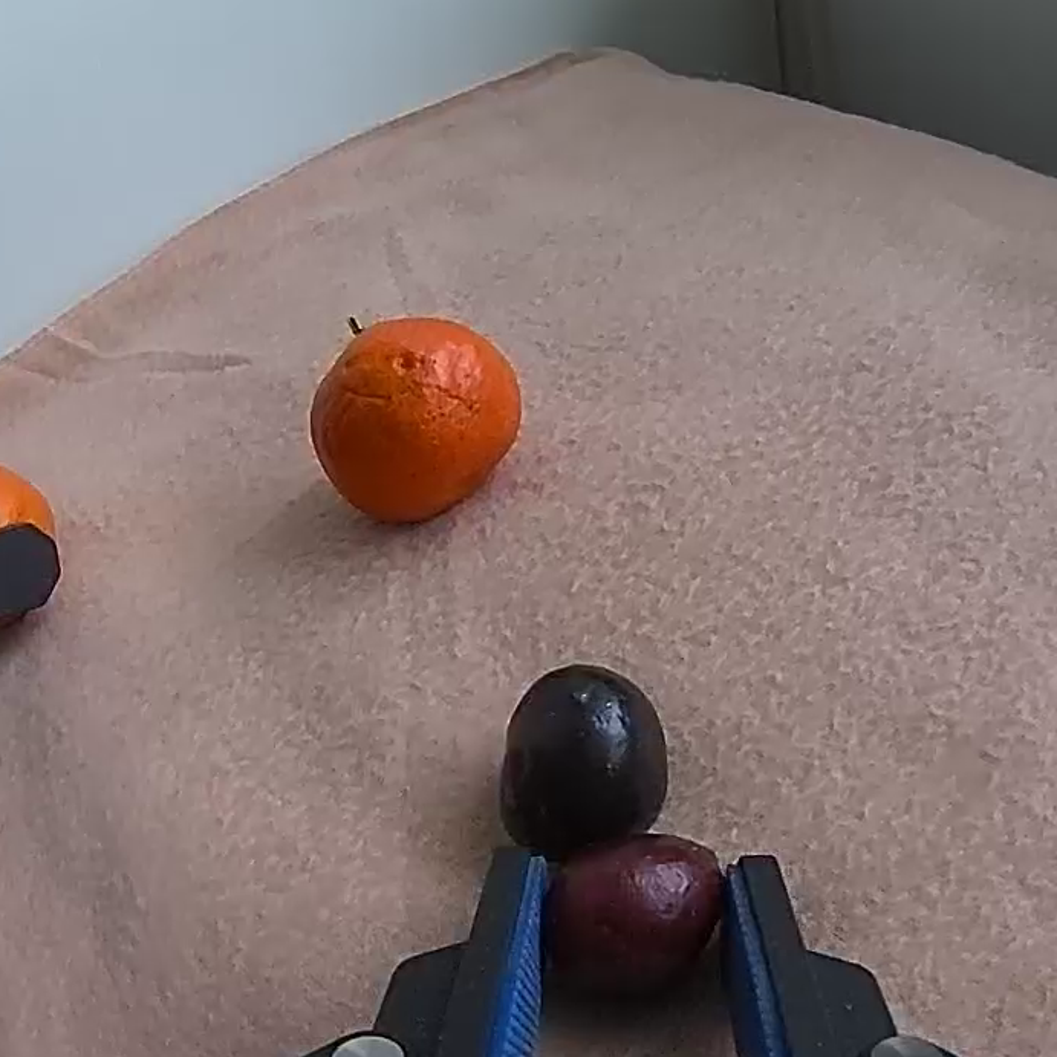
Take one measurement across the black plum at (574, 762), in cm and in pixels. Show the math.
Actual size: about 2.2 cm
Edges: (504, 762), (666, 762)
Apparent size = 666 - 504 = 162 px
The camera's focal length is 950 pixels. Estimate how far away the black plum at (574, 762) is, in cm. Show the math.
Depth = focal length * actual size / apparent size = 950 * 2.2 / 162 = 12.9 cm
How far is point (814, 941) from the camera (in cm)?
12.3
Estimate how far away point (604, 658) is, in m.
0.16
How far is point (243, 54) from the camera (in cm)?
25.3
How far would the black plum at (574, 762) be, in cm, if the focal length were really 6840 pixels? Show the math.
Depth = focal length * actual size / apparent size = 6840 * 2.2 / 162 = 92.9 cm
